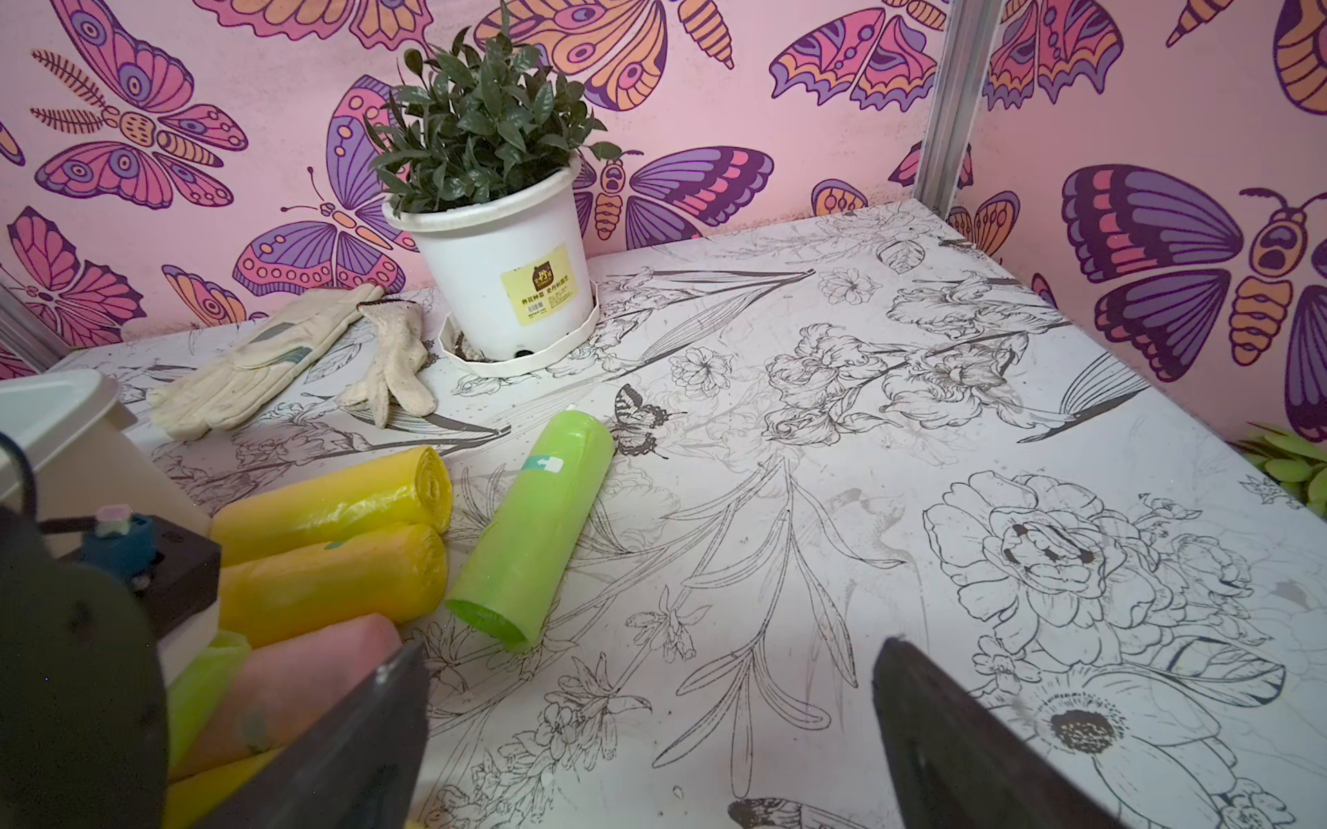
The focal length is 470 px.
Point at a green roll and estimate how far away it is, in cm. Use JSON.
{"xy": [534, 530], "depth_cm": 25.7}
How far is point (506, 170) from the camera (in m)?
0.338
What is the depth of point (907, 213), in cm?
53.6
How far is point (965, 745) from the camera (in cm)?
7.0
